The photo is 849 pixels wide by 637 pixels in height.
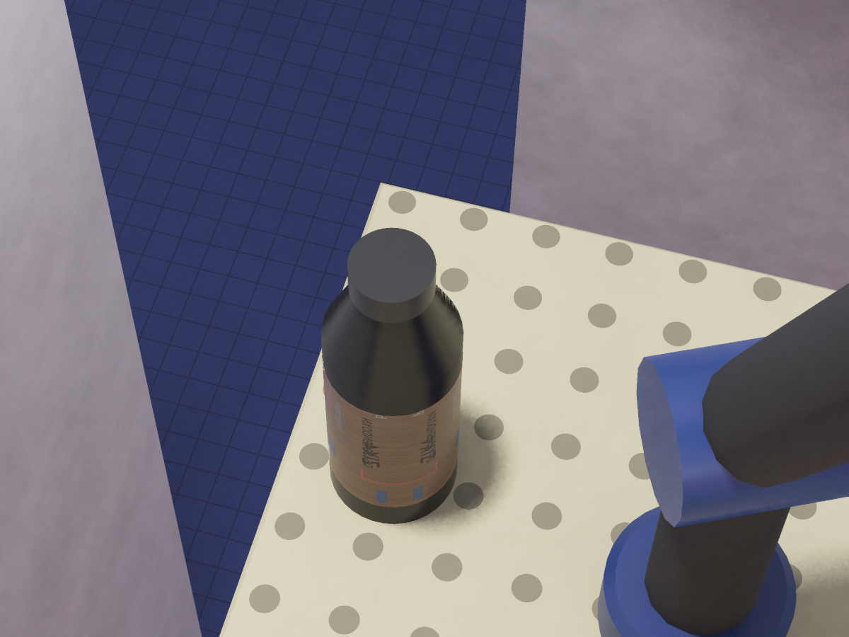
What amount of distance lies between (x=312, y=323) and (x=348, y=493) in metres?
1.13

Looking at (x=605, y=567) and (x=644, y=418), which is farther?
(x=605, y=567)

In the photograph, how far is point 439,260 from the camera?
2.852 feet

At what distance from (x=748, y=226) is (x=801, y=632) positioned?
2.324 feet

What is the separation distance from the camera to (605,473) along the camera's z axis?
81.8cm

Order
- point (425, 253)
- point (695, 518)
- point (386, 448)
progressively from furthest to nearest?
point (386, 448) > point (425, 253) > point (695, 518)

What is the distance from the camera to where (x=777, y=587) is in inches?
29.74

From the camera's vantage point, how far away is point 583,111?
1.40 metres

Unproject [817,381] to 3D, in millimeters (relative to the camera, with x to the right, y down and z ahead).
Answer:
(95, 15, 500)

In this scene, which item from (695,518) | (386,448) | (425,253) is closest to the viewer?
(695,518)

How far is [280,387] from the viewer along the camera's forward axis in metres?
1.88

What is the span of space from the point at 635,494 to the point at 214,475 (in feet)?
3.48

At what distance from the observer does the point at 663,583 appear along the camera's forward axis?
72.9 cm

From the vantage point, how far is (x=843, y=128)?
52.85 inches

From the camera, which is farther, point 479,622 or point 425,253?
point 479,622

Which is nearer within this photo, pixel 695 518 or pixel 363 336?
pixel 695 518

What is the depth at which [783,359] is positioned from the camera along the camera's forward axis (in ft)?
1.74

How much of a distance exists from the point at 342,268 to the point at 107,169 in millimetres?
257

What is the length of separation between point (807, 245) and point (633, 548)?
738 millimetres

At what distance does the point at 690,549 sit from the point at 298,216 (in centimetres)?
131.8

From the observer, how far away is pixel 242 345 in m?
1.91

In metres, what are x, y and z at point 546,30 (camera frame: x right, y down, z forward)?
(0.079, -0.188, 1.342)

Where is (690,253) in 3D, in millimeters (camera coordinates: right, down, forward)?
(195, -48, 1509)
